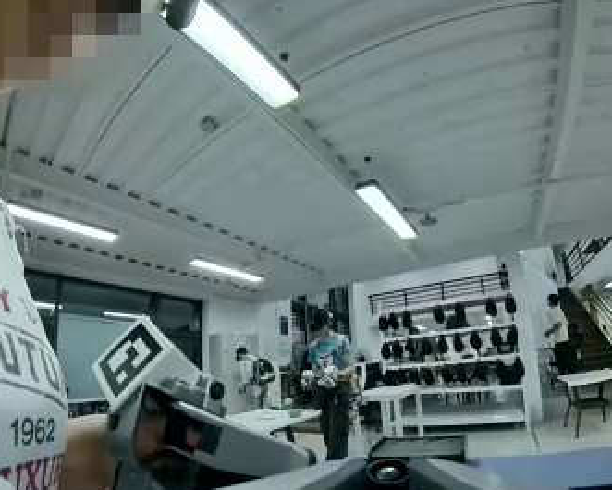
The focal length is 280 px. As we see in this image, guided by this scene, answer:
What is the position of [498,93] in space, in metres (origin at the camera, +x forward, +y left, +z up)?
(1.658, -1.264, 1.181)

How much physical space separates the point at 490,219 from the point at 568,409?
105.64 inches

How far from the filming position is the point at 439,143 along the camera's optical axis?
86.90 inches

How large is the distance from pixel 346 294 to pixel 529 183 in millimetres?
4133

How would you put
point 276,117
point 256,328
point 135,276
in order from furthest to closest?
point 256,328, point 135,276, point 276,117

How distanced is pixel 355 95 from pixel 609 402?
382.1 centimetres

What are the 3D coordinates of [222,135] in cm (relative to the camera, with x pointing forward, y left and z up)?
(227.6, 66.2, 85.1)

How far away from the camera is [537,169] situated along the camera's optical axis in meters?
2.231

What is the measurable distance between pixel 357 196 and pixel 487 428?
327.6 centimetres

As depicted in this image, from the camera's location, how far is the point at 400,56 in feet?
5.273

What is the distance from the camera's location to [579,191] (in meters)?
2.290

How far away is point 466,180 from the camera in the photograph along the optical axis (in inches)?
101.38

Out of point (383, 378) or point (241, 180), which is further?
point (383, 378)

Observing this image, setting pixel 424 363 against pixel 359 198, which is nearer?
pixel 359 198

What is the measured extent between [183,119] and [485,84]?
6.941 feet

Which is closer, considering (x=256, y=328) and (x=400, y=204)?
(x=400, y=204)

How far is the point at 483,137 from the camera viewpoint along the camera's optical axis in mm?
2052

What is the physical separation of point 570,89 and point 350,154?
68.66 inches

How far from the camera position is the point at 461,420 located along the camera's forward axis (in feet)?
8.824

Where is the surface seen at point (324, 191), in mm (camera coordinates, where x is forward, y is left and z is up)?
(2942, -177, 548)

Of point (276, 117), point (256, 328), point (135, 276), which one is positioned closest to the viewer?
point (276, 117)

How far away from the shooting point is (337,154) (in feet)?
8.094

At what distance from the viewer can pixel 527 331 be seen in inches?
104.54
